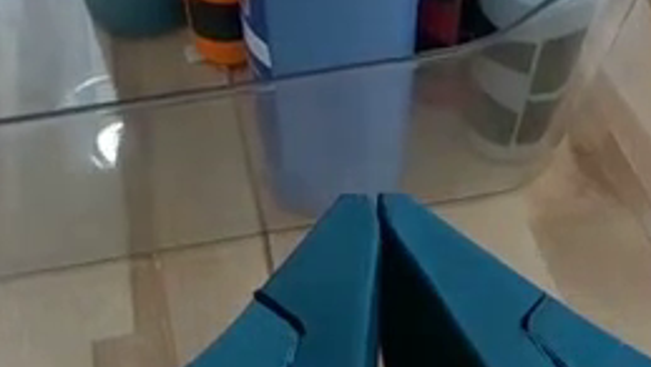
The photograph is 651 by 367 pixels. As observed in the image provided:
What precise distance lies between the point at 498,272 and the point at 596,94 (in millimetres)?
245

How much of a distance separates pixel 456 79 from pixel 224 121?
62mm

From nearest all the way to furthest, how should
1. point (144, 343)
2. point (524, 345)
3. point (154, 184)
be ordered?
point (524, 345) < point (154, 184) < point (144, 343)

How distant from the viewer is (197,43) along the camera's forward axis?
1.017 feet

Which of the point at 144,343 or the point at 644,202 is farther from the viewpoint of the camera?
the point at 644,202

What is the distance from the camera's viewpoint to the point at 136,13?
31.7cm

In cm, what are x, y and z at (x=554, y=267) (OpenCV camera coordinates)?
(7.3, 2.6, 26.7)

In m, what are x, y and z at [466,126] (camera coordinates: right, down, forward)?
(0.041, -0.017, 0.240)

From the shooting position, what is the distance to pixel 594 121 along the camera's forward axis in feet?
0.984

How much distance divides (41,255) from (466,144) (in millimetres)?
141

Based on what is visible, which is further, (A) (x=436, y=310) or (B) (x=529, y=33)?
(B) (x=529, y=33)

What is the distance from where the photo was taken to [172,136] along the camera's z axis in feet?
0.700

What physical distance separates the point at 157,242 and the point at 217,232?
21mm

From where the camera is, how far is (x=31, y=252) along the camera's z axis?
26.9 centimetres

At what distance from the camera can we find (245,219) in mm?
265

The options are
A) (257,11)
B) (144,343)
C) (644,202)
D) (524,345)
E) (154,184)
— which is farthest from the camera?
(644,202)

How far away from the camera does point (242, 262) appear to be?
10.72 inches

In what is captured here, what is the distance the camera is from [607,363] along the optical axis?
65mm

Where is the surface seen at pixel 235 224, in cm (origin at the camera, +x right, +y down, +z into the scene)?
(-2.9, 1.3, 26.8)

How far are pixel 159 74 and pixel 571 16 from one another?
0.558 ft

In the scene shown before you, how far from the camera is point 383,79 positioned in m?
0.206

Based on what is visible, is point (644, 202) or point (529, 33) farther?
point (644, 202)
